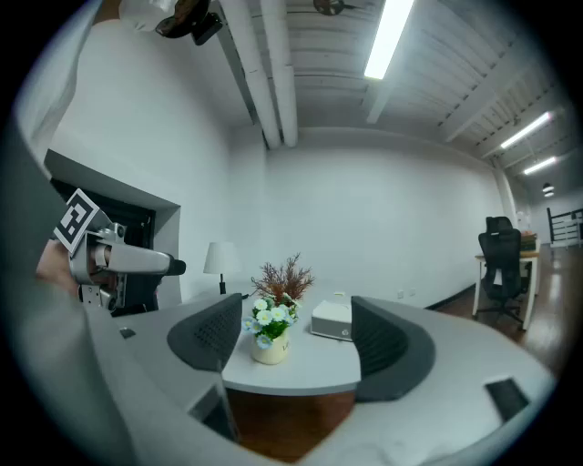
1. From the camera, how far is the spot at (339,332)? (Unit: feet)
1.2
2. From the camera, how far is the spot at (216,197)? (Unit: feet)
3.8
3. From the camera, how far is the spot at (250,214)? (Unit: feet)
4.4
4. From the camera, how far is the spot at (389,251)? (Unit: feet)
4.3
5. From the camera, how far is the spot at (334,222)? (Unit: feet)
4.7
